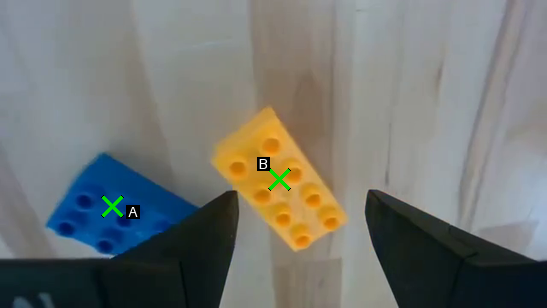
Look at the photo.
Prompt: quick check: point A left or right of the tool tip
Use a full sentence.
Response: The side of the gripper that point A is on is the left.

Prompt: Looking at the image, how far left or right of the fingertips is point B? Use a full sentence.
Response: The sideways correction needed to align the end effector with point B is 9 millimetres left.

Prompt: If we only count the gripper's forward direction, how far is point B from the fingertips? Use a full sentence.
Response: The along-axis distance from the fingertips to point B works out to 8 millimetres.

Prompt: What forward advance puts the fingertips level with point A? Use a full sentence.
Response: The remaining forward travel before the fingers are even with point A is 5 millimetres.

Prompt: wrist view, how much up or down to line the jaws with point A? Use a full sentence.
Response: In the wrist camera image, the vertical offset of point A from the gripper's pointing line is 5 millimetres down.

